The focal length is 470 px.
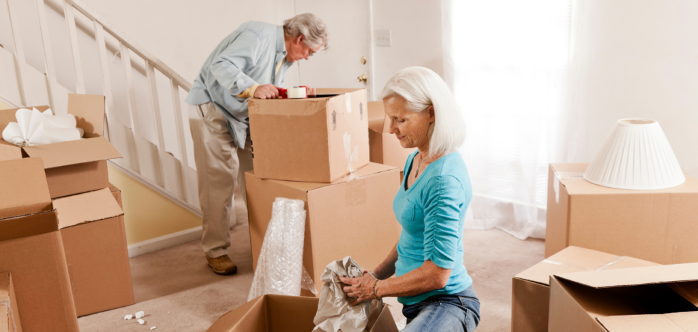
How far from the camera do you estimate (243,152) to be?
2.56 metres

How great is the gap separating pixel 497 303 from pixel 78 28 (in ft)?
10.4

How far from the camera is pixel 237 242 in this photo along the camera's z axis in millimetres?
2777

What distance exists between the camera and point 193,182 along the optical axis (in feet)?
9.39

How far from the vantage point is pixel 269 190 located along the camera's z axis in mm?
1987

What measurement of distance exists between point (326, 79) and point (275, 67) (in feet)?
4.88

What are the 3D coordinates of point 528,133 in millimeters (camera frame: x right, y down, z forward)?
(998, -180, 2584)

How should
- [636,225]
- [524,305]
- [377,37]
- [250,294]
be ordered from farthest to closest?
1. [377,37]
2. [250,294]
3. [636,225]
4. [524,305]

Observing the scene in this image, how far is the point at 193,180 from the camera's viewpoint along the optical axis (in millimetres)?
2863

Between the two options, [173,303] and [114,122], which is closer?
[173,303]

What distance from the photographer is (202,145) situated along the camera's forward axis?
95.0 inches

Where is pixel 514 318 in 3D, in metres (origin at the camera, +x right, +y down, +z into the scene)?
(0.46, 0.42, 1.28)

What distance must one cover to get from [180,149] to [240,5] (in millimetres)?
1739

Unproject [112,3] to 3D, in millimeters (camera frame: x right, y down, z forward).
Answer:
(-1674, -1157, 3297)

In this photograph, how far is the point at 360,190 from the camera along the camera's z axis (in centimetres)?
196

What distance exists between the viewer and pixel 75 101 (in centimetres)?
224

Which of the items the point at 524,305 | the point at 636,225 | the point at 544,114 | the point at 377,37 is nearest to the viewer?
the point at 524,305

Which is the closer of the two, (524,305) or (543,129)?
(524,305)

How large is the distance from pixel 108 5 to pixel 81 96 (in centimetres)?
136

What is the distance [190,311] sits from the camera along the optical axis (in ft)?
6.72

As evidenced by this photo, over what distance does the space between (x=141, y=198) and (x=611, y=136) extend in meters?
2.33

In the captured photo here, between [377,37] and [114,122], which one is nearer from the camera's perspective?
[114,122]

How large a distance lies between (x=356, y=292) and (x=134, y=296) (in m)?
1.51
